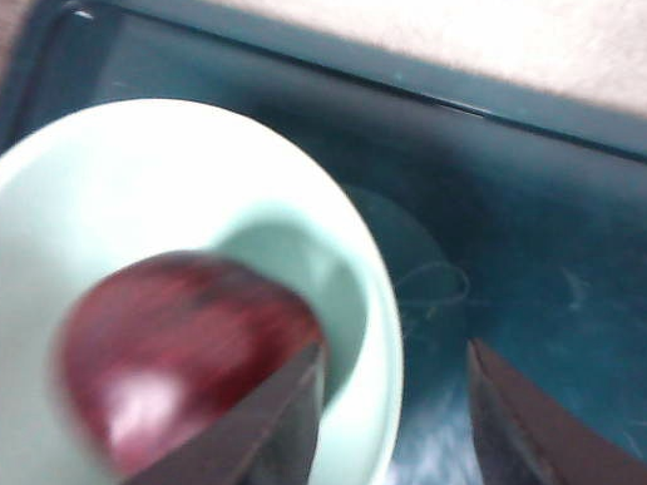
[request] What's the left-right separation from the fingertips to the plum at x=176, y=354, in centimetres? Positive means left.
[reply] +4.8
